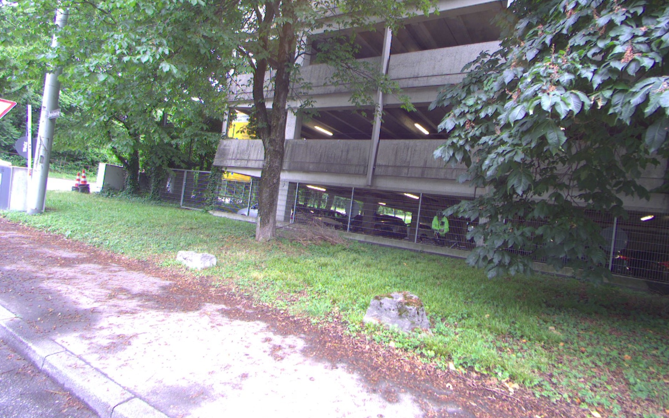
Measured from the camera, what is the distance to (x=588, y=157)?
12.2ft

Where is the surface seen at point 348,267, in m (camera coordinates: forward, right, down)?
(7.05, 0.28, 1.08)

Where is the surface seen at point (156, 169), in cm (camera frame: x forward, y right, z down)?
(1937, -920, -195)

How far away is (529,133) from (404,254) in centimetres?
637

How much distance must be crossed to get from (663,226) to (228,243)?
15.9 m

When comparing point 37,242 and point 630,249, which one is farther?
point 630,249

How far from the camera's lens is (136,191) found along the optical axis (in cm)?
2001

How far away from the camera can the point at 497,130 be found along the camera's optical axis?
3921 mm

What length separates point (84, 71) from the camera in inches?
196

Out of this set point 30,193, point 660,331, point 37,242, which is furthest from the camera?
point 30,193

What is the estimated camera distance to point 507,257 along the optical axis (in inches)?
187

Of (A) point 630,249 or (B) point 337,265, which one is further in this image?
(A) point 630,249

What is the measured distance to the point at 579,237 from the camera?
13.8ft

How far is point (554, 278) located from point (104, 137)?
639 inches

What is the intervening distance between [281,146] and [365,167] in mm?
4437

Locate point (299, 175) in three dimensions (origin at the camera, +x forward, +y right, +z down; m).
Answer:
(14.49, -1.37, -1.25)

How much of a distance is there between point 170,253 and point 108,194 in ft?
48.5

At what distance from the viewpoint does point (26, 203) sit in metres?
10.9

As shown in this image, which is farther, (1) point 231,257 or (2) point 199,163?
(2) point 199,163

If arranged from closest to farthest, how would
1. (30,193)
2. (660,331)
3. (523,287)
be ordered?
1. (660,331)
2. (523,287)
3. (30,193)

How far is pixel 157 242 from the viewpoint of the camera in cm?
809

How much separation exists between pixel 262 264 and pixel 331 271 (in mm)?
1374

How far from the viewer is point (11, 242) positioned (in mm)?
7032
